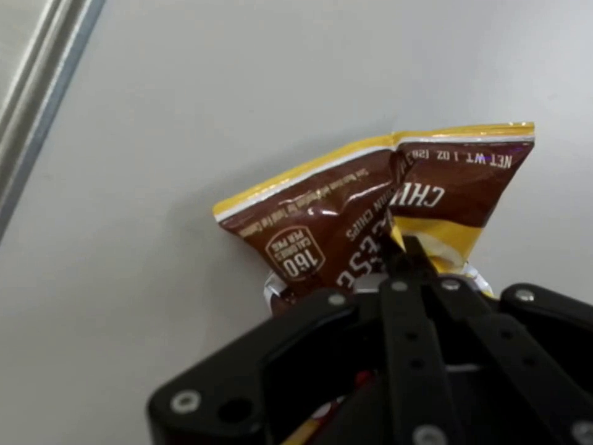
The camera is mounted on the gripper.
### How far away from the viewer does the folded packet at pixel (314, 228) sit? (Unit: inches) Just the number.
6.2

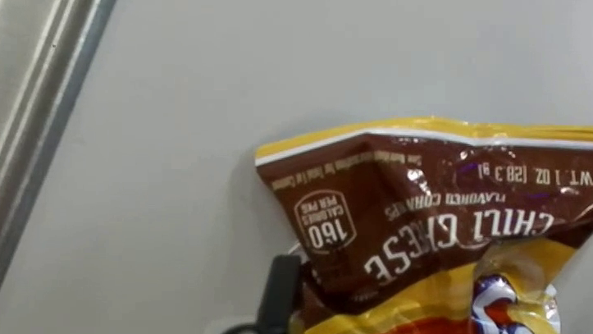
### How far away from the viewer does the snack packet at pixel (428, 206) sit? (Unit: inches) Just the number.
6.8

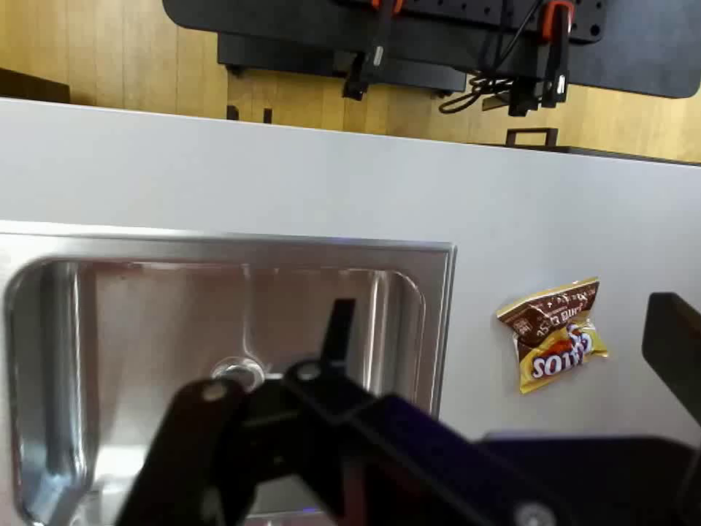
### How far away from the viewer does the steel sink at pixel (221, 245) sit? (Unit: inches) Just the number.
22.2

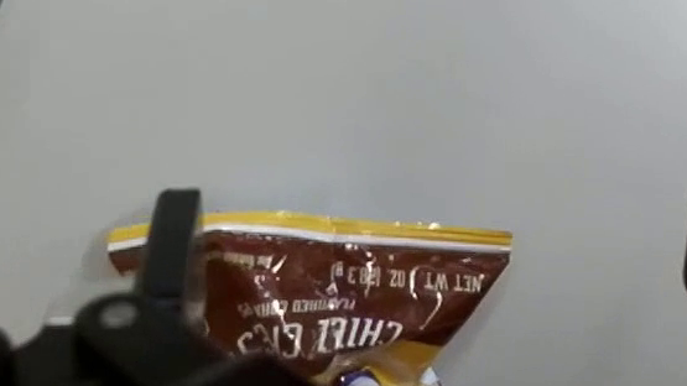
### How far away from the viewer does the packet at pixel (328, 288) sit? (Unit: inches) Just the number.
10.5

